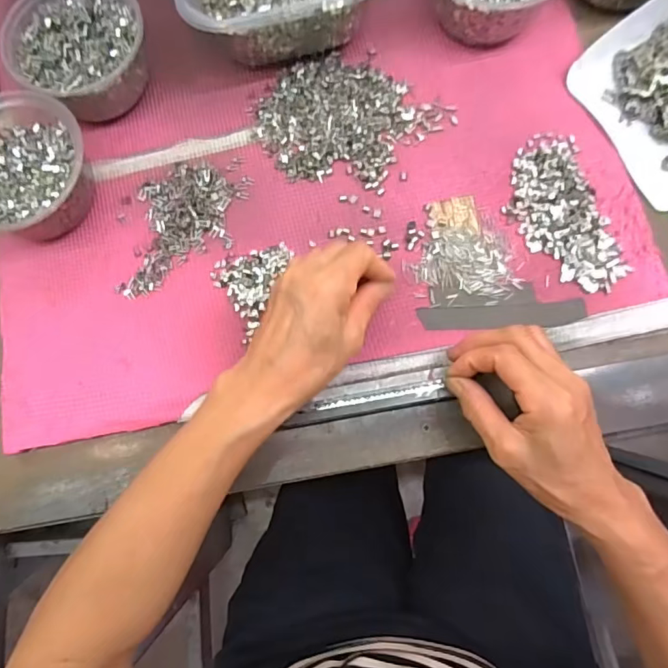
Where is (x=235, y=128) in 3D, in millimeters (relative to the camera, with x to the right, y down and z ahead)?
(-87, -178, 437)

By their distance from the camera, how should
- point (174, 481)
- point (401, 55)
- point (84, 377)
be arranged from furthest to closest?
point (401, 55), point (84, 377), point (174, 481)

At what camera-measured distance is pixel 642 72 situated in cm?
42.6

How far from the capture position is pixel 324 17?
0.402 meters

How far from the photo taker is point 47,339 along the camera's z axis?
0.394m

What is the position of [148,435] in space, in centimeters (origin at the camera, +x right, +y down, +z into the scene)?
(-15.0, 8.2, 38.7)

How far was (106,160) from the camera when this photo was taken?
43.3cm

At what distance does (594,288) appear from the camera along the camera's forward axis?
391 millimetres

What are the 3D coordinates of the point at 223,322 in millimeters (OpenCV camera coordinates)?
(-89, -9, 391)

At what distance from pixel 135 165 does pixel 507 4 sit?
326 millimetres

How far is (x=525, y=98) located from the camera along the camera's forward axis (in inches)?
17.04

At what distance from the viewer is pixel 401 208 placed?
1.355ft

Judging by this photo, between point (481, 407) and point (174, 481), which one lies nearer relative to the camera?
point (174, 481)

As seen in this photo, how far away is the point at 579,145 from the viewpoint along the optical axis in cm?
42.1

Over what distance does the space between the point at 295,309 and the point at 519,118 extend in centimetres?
27.0

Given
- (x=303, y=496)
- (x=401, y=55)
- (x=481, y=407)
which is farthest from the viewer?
(x=303, y=496)

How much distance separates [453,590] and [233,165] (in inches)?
17.27

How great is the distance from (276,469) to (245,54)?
0.342 m

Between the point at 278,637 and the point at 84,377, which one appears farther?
the point at 278,637

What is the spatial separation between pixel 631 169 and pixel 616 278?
0.099 metres

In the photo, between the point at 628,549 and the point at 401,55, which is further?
the point at 401,55

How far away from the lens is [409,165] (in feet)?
1.389

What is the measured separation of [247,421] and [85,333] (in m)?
0.186
